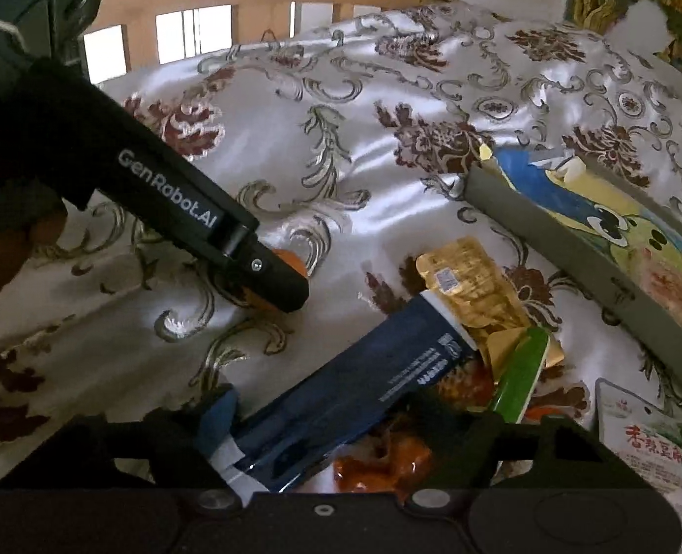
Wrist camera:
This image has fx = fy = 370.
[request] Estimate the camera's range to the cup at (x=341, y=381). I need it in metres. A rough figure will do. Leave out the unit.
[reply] not visible
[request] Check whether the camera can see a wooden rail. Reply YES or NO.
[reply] YES
